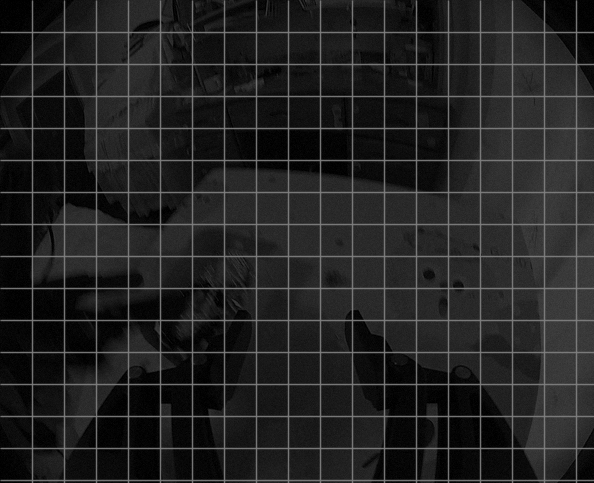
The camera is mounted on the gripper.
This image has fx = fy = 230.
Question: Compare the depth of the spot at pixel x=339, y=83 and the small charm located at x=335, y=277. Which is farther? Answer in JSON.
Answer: {"value": "spot at pixel x=339, y=83"}

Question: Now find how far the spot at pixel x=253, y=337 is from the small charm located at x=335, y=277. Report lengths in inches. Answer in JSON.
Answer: {"value_in": 4.8}

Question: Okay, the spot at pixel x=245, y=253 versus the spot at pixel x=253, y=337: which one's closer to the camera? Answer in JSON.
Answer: {"value": "spot at pixel x=253, y=337"}

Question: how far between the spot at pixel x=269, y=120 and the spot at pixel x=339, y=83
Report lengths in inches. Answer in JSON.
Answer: {"value_in": 12.2}

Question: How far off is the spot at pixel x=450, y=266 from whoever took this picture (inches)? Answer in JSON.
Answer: {"value_in": 10.2}

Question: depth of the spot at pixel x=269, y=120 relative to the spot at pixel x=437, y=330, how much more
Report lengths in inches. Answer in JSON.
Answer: {"value_in": 21.9}

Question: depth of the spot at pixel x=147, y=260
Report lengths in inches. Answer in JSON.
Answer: {"value_in": 13.9}

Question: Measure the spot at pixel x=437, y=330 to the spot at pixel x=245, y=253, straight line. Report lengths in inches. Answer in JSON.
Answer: {"value_in": 10.6}

